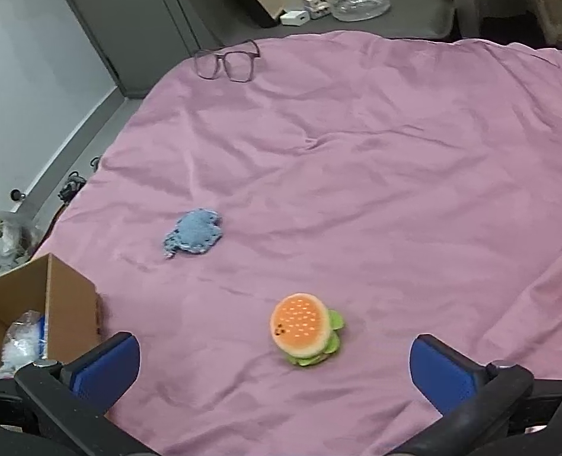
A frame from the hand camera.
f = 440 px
- range to the spot at pixel (561,146) (inches): 15.0
- which farther the spot at pixel (270,263) vs the spot at pixel (104,240): spot at pixel (104,240)
- the spot at pixel (160,329) distance from viewpoint (inches): 16.2
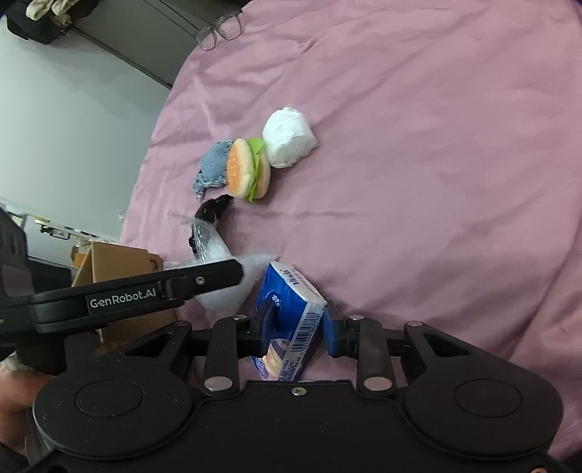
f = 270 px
- range to the spot at pixel (389,172) (inches): 6.2
- which farther the spot at pixel (361,181) vs the spot at pixel (102,183): spot at pixel (102,183)
- the spot at pixel (437,187) distance from viewpoint (inches): 5.4
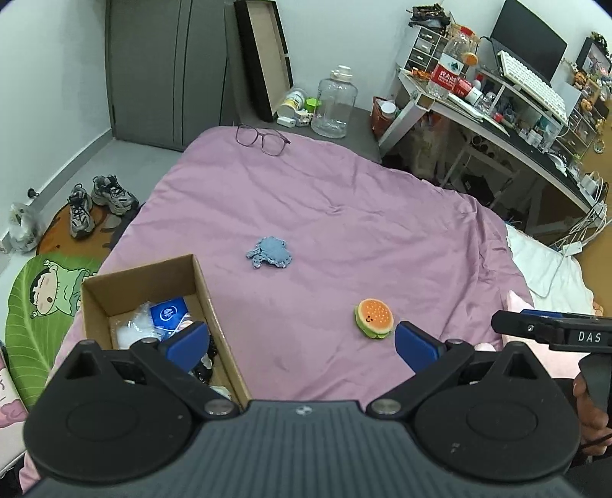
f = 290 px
- range to the spot at pixel (404,403) (inches): 2.4
- which farther the spot at pixel (293,199) vs the spot at pixel (277,366): spot at pixel (293,199)
- the spot at pixel (399,165) distance from viewpoint (inches): 43.3
